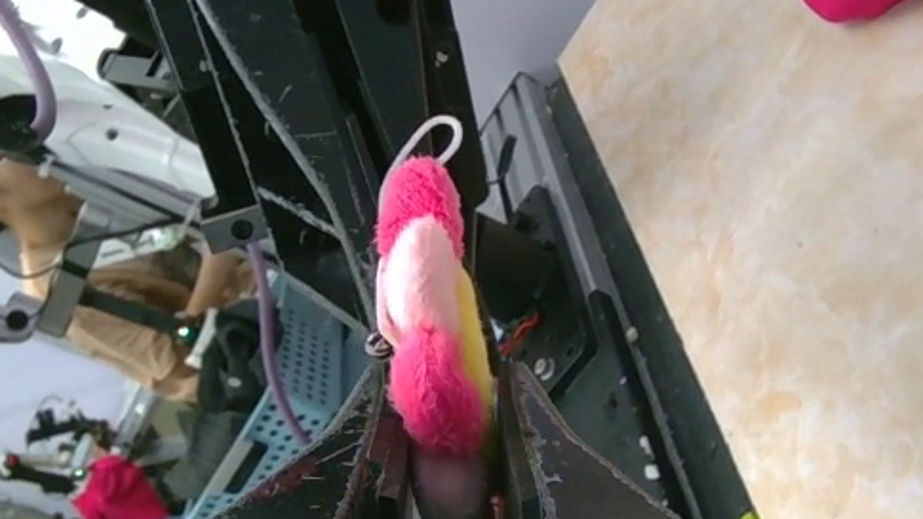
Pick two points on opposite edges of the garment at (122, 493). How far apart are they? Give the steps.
True span ~ 23.8 cm
Opposite edges: (81, 516), (146, 481)
Apparent span = sqrt((146 - 81)**2 + (516 - 481)**2) = 74 px
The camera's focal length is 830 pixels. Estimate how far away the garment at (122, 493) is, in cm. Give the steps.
Distance = focal length * true span / apparent span = 830 * 23.8 / 74 = 266.9 cm
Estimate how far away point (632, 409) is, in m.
0.424
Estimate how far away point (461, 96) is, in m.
0.217
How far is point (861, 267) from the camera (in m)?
0.332
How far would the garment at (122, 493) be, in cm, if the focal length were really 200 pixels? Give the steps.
Distance = focal length * true span / apparent span = 200 * 23.8 / 74 = 64.3 cm
